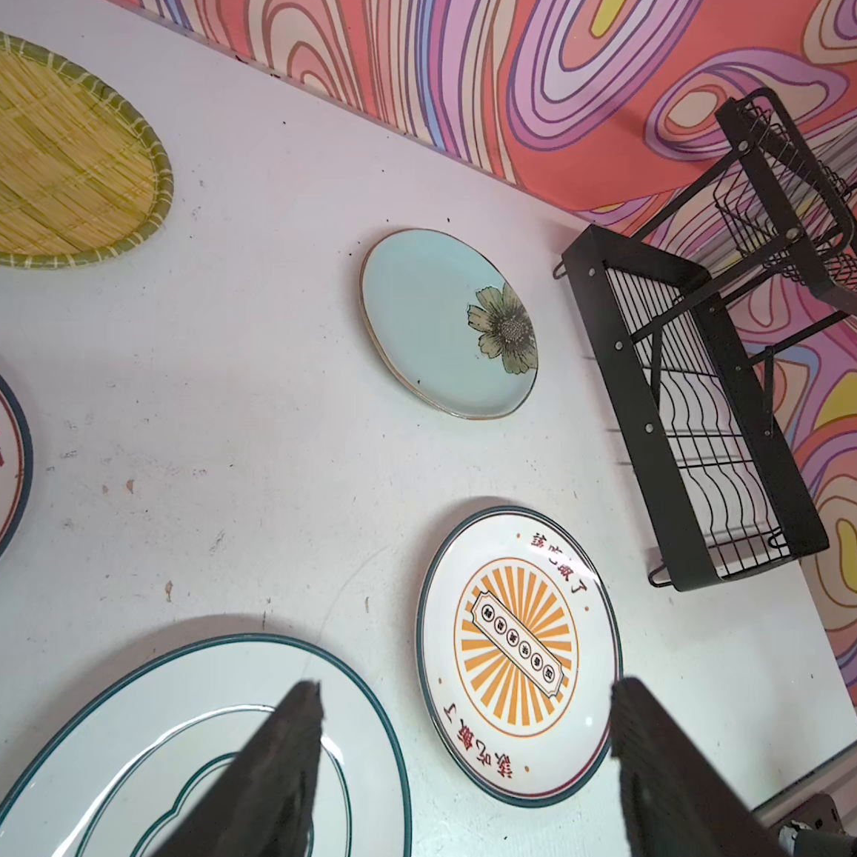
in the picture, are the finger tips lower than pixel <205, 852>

no

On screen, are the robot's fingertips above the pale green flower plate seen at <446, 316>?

no

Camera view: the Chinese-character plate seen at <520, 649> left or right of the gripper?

right

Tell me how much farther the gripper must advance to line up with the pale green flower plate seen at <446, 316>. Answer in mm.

~429 mm

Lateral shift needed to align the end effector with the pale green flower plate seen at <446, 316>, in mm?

left by 20 mm

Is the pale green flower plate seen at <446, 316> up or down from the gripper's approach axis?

down

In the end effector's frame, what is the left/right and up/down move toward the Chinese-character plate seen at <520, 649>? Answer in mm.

right by 43 mm / down by 239 mm

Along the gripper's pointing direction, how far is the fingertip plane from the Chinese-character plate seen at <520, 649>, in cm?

~21.8 cm

